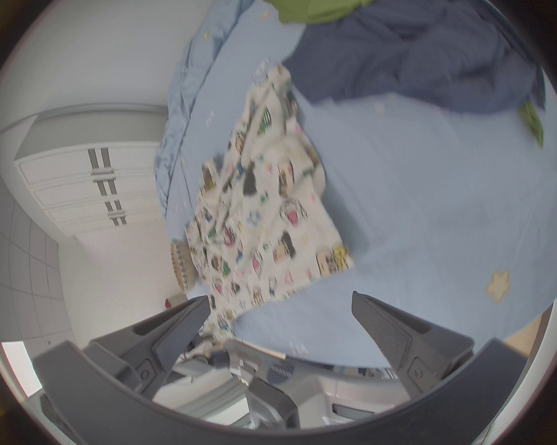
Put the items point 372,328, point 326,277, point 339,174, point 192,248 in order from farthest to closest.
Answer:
point 192,248 → point 326,277 → point 339,174 → point 372,328

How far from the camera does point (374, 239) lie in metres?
0.16

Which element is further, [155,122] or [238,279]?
[155,122]

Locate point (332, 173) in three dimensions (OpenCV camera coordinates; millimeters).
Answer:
(67, -61, 180)

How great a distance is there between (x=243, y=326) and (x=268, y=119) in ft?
1.74

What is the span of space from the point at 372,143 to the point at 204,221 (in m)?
0.43

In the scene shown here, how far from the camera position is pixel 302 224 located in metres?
0.21

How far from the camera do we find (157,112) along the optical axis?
43.49 inches

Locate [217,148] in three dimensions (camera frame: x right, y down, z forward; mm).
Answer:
(-163, -196, 372)

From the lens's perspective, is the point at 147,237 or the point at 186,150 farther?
the point at 147,237

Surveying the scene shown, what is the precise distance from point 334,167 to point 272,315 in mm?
310

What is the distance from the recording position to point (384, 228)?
0.485ft

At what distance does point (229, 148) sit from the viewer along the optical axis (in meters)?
0.30

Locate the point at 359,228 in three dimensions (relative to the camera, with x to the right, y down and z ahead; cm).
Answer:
(9.4, 0.7, 16.8)

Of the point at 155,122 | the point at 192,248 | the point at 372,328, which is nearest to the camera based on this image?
the point at 372,328

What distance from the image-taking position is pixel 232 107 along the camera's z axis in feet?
1.01

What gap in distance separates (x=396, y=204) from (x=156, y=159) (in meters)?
1.56

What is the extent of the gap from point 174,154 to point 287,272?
33.26 inches

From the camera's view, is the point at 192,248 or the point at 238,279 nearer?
the point at 238,279

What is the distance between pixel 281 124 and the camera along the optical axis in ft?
0.65

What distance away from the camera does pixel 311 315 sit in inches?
9.13

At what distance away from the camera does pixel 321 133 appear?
0.18 meters

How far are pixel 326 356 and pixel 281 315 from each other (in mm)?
119
